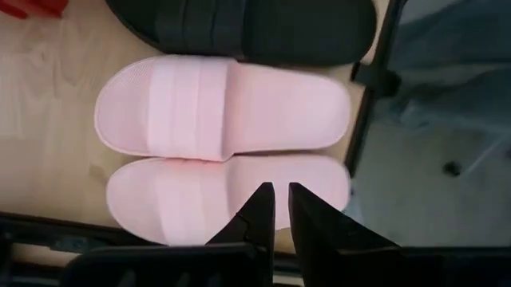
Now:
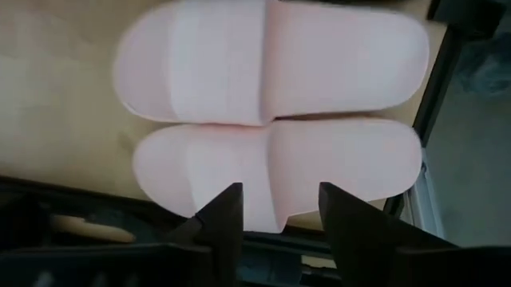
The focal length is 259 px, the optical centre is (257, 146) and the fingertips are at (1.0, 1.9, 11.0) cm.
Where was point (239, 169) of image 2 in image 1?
[201, 197]
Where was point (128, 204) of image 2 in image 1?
[93, 231]
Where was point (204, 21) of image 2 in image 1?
[179, 77]
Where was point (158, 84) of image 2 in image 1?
[135, 124]
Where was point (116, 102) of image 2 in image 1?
[93, 138]
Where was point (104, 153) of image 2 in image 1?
[75, 184]
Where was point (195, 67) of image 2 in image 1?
[169, 111]
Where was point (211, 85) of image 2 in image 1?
[182, 126]
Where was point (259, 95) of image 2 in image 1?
[221, 135]
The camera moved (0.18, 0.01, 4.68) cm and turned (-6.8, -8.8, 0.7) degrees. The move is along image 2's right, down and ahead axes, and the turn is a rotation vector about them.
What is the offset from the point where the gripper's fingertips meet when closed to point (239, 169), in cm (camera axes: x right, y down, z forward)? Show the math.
Same point in image 1: (201, 197)
Lens distortion: small
With the camera's turn undone = (201, 197) rotated by (6.8, 8.8, -0.7) degrees = (243, 165)
Disparity in x = 243 - 239 = 4 px, too small to triangulate
Depth ≈ 22.8 cm
Right of the camera = (x - centre x) × depth / focal length = (239 - 257) × 22.8 / 259 = -1.6 cm
Down from the camera = (y - centre y) × depth / focal length = (169 - 146) × 22.8 / 259 = 2.0 cm
From the fingertips = (right, down, depth) - fingertips = (-1.6, 2.0, 22.8) - (1.0, 1.9, 11.0) = (-2.6, 0.1, 11.8) cm
Is that point where the fingertips would close? no
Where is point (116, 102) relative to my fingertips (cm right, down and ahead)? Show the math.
Same point in image 1: (93, 138)
Lens distortion: small
With the camera's turn undone = (93, 138) rotated by (6.8, 8.8, -0.7) degrees = (143, 110)
Disparity in x = 143 - 116 = 27 px
Pixels from centre = 143 - 257 = -114 px
Depth = (focal length × move right - pixels from centre × move ahead) / disparity = (259 × 0.18 - (-114) × 4.68) / 27 = (46.62 - (-533.52)) / 27 = 580.14 / 27 = 21.5 cm
Right of the camera = (x - centre x) × depth / focal length = (116 - 257) × 21.5 / 259 = -11.7 cm
Down from the camera = (y - centre y) × depth / focal length = (102 - 146) × 21.5 / 259 = -3.7 cm
From the fingertips = (right, down, depth) - fingertips = (-11.7, -3.7, 21.5) - (1.0, 1.9, 11.0) = (-12.7, -5.6, 10.5) cm
Is that point where the fingertips would close? no
